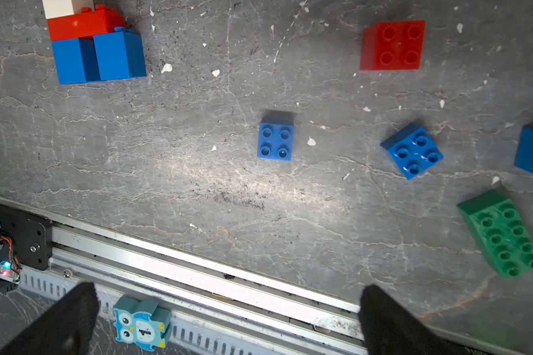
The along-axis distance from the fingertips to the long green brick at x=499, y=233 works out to one hundred nine millimetres.
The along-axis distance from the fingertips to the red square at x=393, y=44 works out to one hundred forty-four millimetres.
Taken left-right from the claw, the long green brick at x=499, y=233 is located two hundred twenty-three millimetres to the right.
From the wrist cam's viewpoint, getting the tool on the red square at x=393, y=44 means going up.
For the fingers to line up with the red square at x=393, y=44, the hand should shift one hundred sixteen millimetres to the right.
